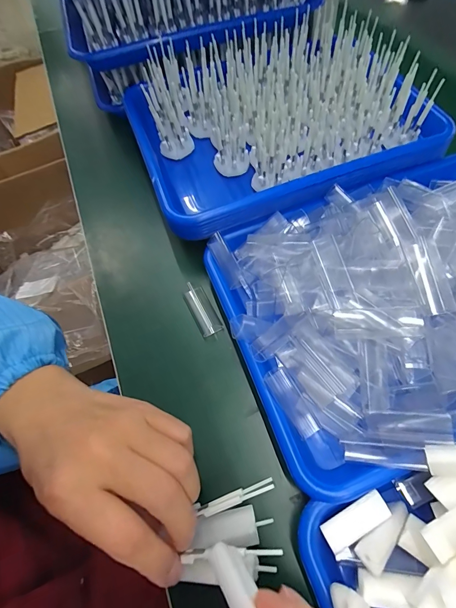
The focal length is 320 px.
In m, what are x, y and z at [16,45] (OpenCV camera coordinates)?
(-0.652, -0.804, 1.044)

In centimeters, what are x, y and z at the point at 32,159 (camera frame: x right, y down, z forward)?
(-45.2, -33.8, 78.5)

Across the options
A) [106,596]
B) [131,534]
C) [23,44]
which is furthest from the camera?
[23,44]

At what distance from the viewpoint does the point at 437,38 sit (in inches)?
44.71

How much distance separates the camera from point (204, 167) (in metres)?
0.38

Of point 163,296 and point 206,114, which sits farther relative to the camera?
point 163,296

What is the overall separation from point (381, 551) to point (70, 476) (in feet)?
0.63

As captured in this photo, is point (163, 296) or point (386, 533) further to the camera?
point (163, 296)

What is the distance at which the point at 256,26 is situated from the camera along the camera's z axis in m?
0.38

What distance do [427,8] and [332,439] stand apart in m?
1.58

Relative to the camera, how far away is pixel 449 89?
1.19 m

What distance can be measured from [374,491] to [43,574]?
8.96 inches

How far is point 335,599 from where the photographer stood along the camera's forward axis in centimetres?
18.5

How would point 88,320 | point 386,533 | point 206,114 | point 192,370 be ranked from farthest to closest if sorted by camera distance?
1. point 192,370
2. point 88,320
3. point 206,114
4. point 386,533

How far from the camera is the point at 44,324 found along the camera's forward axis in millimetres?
280

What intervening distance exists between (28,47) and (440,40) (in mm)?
1409

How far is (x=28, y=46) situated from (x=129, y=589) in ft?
4.51

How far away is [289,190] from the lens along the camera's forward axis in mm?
321

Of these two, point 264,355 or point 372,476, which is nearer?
point 372,476

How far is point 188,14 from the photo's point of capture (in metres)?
0.42

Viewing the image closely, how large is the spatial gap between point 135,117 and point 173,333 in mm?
619

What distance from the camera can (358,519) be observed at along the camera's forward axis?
0.21m

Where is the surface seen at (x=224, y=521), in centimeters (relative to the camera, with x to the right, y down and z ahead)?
(-0.1, 14.7, 22.3)
